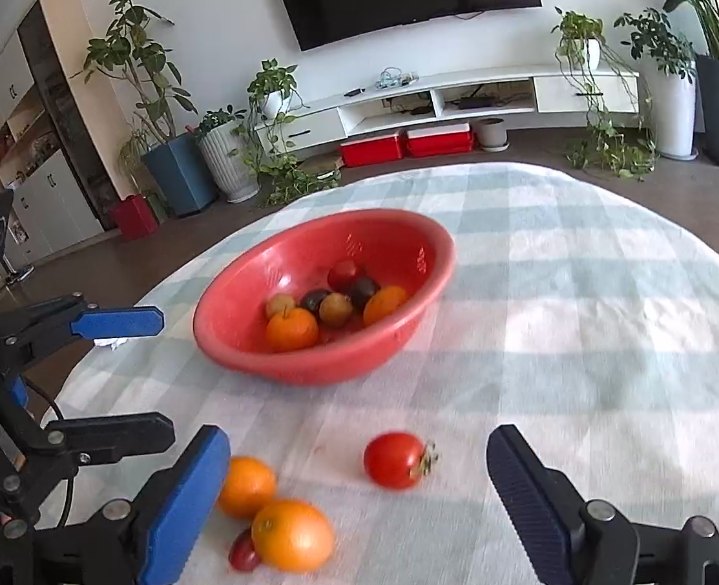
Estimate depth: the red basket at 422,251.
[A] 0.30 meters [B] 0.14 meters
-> [A]
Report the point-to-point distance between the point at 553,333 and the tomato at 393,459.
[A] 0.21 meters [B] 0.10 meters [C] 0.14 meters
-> [C]
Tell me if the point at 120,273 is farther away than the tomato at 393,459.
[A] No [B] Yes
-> [B]
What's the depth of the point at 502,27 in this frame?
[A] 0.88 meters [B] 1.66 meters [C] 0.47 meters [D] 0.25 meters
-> [B]
